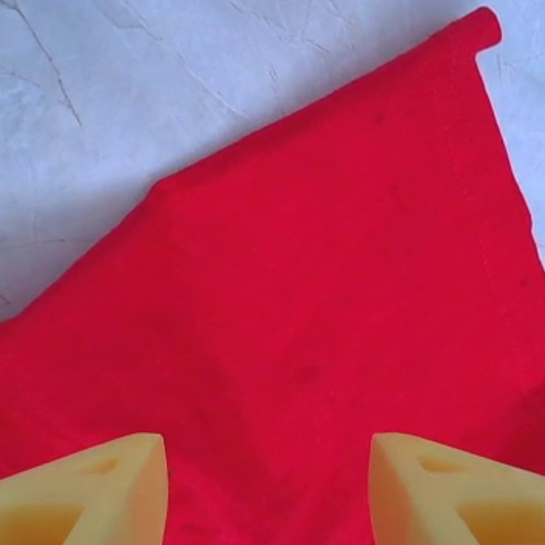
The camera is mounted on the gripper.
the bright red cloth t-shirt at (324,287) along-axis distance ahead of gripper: 8.7cm
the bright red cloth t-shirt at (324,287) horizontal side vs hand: Right
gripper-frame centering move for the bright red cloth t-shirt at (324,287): 1.8cm to the right, 2.0cm down
